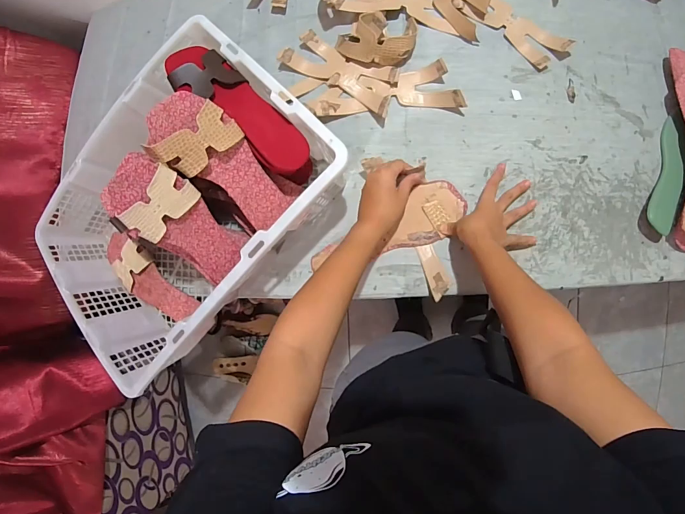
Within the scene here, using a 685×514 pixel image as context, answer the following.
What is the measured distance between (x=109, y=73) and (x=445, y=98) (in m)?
0.721

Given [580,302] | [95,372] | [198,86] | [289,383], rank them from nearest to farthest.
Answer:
[289,383], [198,86], [95,372], [580,302]

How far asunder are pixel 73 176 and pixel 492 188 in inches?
25.70

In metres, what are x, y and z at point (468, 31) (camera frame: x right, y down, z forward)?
(0.199, -0.362, 0.549)

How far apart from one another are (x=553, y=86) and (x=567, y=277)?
306 millimetres

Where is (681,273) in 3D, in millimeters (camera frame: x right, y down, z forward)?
(559, 40, 490)

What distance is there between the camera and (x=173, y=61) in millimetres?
473

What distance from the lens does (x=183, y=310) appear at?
65.0 centimetres

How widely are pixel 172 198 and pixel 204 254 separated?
100 millimetres

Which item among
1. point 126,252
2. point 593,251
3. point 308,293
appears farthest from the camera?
point 126,252

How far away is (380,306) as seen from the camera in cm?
130.0

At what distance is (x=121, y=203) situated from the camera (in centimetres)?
41.6

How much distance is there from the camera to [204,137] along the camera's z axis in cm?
43.4

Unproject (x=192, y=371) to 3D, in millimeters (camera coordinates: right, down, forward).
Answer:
(-617, 474, 1519)

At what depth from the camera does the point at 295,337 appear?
373 millimetres

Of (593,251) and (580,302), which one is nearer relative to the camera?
(593,251)

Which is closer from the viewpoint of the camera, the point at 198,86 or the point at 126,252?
the point at 198,86

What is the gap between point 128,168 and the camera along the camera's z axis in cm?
40.0

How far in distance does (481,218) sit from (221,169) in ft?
1.110

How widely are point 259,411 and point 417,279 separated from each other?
0.342 meters

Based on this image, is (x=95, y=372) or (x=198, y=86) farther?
(x=95, y=372)

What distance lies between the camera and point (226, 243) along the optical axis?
53.2cm

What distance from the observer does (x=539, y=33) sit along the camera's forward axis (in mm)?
530
